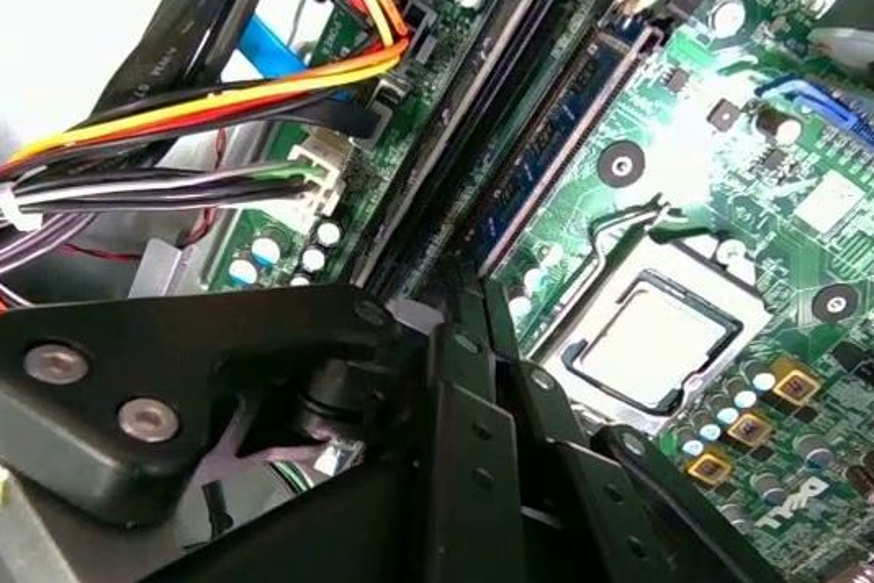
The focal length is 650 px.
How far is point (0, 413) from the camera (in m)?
0.068
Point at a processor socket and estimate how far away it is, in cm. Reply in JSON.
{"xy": [657, 325], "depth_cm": 18.2}
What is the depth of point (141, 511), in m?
0.072
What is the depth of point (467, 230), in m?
0.173
